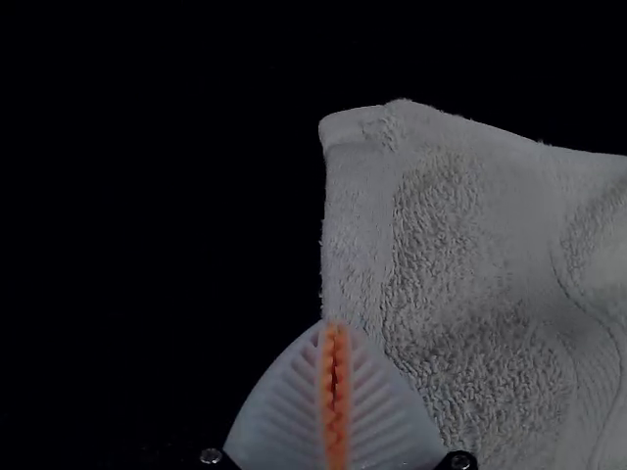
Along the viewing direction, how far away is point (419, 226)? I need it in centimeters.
16.9

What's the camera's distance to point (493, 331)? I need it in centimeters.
16.1

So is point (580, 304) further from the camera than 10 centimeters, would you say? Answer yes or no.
yes

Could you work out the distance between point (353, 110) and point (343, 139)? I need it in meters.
0.016

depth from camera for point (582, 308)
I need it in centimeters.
16.2

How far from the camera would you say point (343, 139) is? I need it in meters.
0.208

